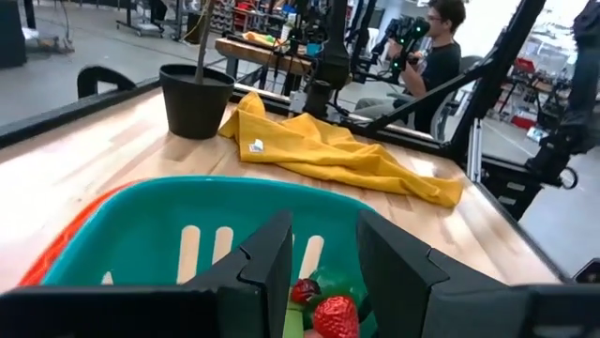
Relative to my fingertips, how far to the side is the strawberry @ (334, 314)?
1.1 centimeters right

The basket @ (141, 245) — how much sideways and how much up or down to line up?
12.9 centimeters left, then 7.2 centimeters down

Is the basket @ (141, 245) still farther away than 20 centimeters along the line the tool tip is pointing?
no

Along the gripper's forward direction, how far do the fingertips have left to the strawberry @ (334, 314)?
about 6.2 centimeters

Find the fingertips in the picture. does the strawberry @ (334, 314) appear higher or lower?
lower

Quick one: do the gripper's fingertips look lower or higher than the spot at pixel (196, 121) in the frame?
lower

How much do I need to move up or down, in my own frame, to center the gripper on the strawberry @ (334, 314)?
10.4 centimeters down

